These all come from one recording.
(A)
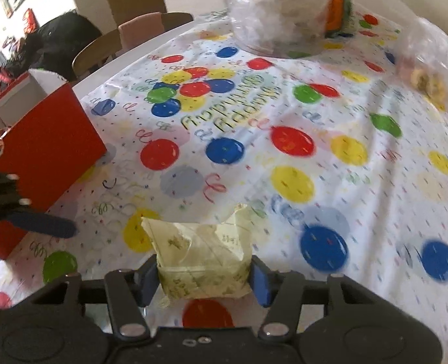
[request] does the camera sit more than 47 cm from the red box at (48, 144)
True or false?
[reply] False
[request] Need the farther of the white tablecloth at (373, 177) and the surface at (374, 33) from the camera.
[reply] The surface at (374, 33) is further.
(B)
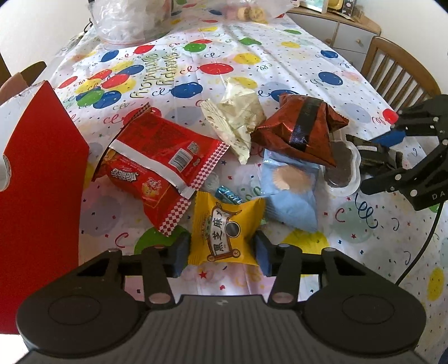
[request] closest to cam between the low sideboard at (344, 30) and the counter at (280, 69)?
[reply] The counter is in front.
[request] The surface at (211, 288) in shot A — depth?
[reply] Its depth is about 11.5 cm.
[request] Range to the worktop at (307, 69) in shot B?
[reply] Estimated at 28.6 cm.
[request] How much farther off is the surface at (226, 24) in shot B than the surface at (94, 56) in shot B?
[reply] 6.0 cm, approximately.
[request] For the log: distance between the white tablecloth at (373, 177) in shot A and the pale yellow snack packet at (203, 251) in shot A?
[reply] Close to 17.9 cm.
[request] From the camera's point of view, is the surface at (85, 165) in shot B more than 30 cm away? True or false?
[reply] False
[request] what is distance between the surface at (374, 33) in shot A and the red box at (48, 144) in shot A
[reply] About 67.7 cm, straight-line.
